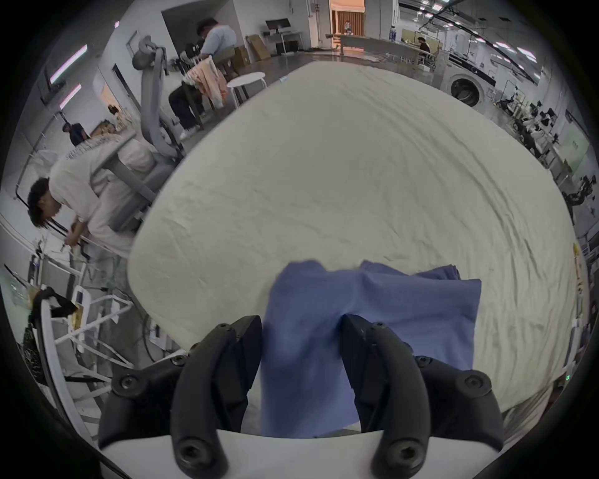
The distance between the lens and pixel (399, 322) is 0.141 metres.
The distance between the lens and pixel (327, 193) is 0.233 metres.
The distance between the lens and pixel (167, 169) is 0.700 metres.
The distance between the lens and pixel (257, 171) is 0.259 metres.
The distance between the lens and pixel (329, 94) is 0.362 metres.
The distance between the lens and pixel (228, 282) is 0.188 metres.
